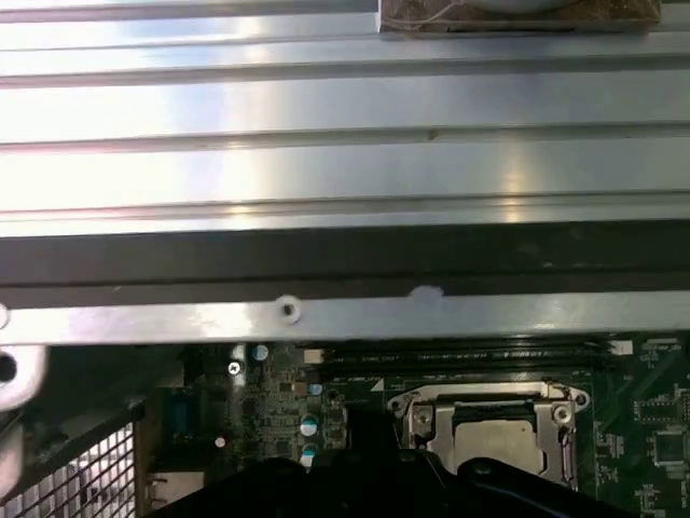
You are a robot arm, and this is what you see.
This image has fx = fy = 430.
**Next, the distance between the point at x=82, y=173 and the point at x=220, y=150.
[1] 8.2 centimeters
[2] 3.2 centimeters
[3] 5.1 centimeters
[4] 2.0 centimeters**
1

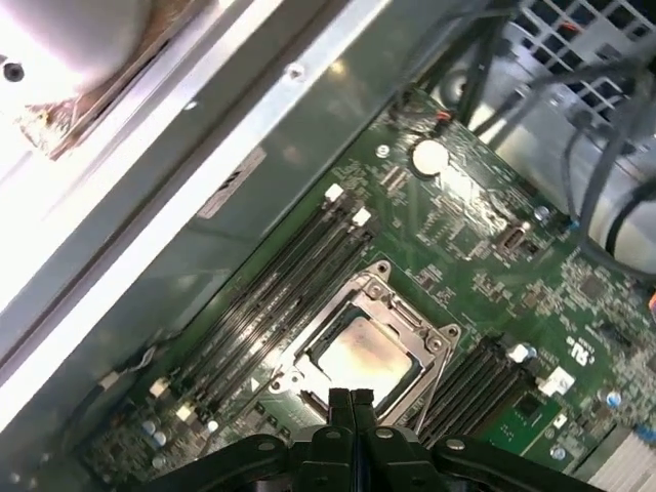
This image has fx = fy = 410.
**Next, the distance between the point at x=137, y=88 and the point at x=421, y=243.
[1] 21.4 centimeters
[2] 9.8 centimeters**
1

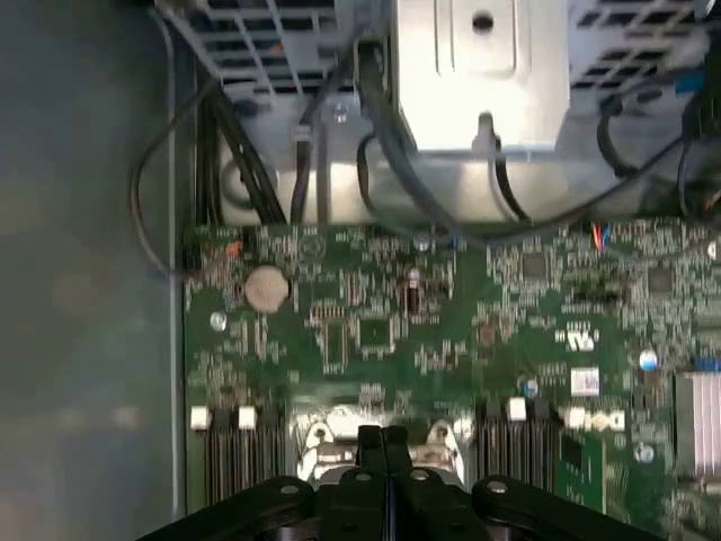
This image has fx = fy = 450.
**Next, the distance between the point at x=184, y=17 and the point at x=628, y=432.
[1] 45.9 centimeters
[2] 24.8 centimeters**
2

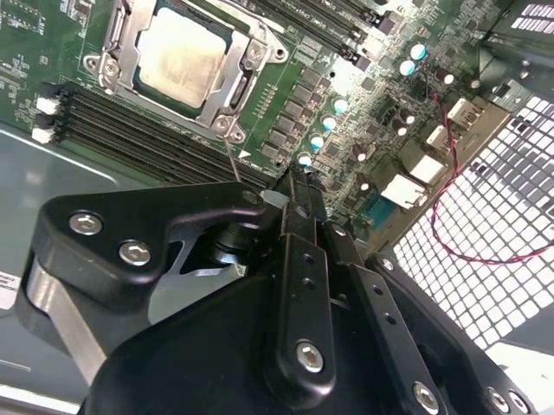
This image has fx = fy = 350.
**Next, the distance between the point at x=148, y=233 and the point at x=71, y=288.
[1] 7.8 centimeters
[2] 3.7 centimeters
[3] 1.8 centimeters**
3

